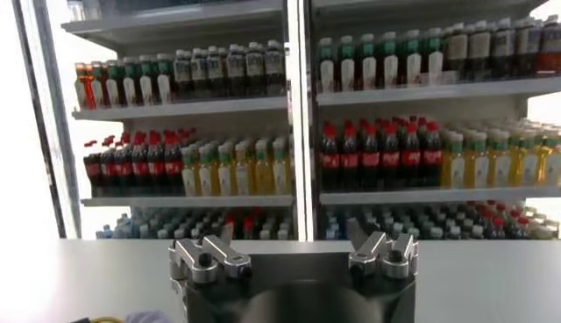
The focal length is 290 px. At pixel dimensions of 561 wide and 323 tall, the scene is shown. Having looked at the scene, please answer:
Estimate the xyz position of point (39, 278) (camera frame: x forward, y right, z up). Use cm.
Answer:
(47.9, -40.6, -18.8)

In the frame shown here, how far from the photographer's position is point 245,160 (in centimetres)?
110.4

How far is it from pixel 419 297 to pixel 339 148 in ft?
2.377

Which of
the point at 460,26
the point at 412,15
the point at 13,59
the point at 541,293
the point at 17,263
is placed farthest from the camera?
the point at 13,59

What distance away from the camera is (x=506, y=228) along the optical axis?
100.6cm

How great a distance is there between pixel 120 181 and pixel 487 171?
4.529 feet

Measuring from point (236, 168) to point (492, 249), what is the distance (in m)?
0.824

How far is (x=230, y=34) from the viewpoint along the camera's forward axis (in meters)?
1.273

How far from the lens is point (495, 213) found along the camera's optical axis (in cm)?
106.5

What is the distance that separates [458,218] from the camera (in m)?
1.097

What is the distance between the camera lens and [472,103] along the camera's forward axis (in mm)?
1279

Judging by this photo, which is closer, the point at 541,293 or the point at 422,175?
the point at 541,293

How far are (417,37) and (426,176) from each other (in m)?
0.481

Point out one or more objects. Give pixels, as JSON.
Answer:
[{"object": "drink shelving", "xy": [286, 123]}]

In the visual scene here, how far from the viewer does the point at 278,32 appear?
4.049ft

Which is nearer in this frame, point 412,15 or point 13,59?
point 412,15

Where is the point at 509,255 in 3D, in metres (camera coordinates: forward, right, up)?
(0.454, 0.356, -0.143)

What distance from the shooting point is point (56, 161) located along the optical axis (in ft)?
6.225
